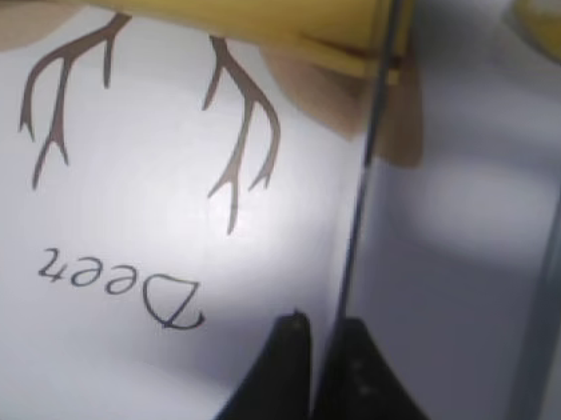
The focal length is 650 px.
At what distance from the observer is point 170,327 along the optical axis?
7.09 inches

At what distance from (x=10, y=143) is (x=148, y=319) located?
0.198ft

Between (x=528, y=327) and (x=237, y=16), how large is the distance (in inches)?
4.26

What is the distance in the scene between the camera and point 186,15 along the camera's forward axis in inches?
5.73

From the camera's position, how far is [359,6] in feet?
0.446

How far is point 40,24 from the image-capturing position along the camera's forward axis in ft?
0.578

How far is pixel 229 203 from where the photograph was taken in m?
0.175

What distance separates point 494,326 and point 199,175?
3.45 inches

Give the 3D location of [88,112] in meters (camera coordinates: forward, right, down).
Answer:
(0.177, -0.051, -0.026)

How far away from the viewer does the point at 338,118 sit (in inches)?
6.70

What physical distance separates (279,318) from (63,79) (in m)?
0.086

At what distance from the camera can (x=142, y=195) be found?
0.583 ft

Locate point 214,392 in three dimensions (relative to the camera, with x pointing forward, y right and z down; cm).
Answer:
(18.0, -1.8, 5.0)

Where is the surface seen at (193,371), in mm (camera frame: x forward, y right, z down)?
(180, -24, 44)

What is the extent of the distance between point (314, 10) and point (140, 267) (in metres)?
0.084

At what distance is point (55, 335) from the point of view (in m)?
0.184

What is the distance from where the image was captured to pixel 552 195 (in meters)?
0.167

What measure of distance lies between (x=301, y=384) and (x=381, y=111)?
91 millimetres
